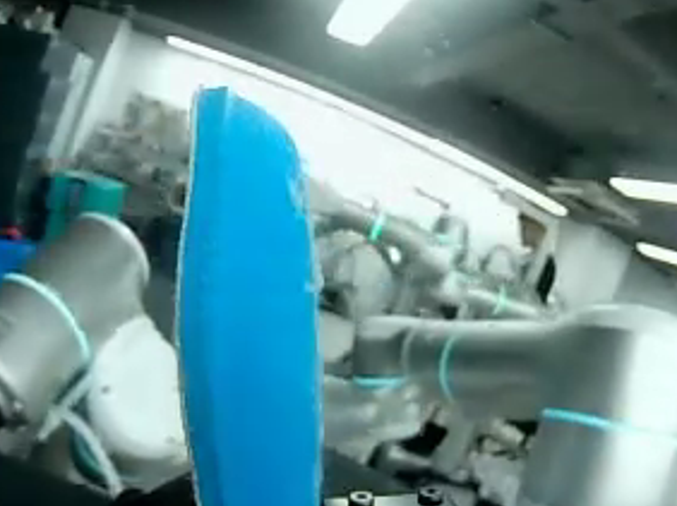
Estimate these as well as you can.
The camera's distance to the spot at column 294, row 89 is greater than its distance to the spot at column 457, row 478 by 8.6 feet.
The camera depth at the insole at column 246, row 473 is 0.2 feet.
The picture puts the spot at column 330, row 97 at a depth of 15.4 feet.
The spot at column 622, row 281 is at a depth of 17.8 feet.
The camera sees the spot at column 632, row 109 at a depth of 11.0 feet.
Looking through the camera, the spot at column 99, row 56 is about 14.6 feet away.
